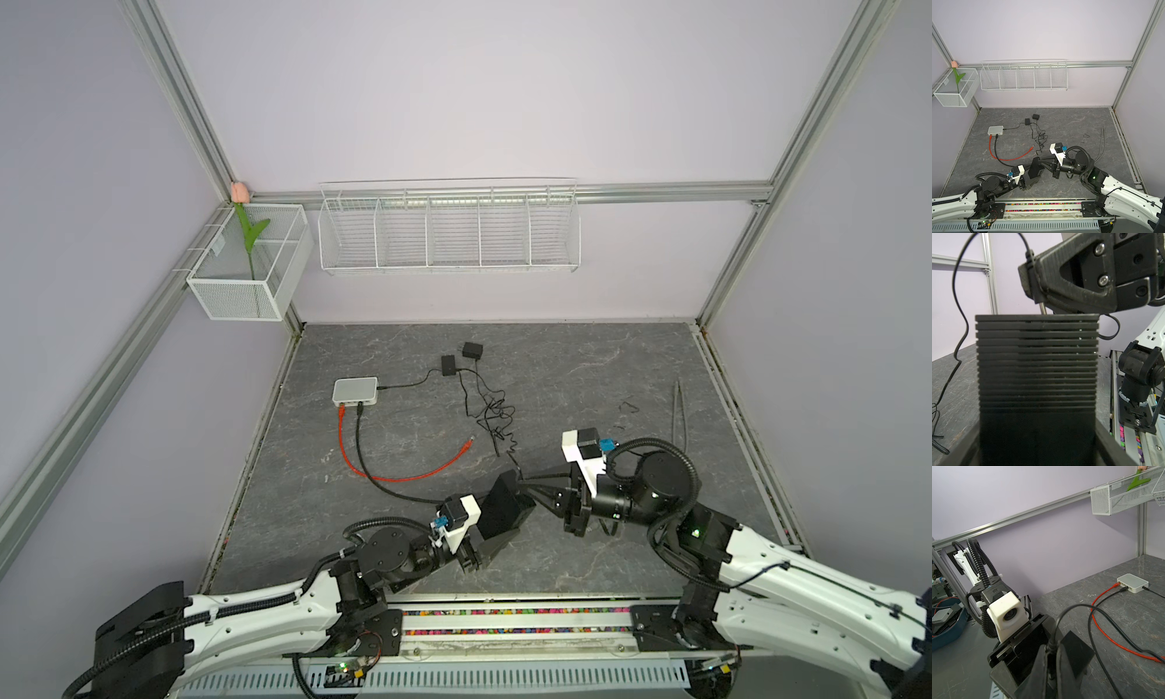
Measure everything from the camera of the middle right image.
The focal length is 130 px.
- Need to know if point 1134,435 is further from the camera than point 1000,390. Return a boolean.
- true
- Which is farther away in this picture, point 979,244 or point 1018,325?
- point 979,244
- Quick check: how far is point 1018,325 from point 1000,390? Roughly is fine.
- 3 cm
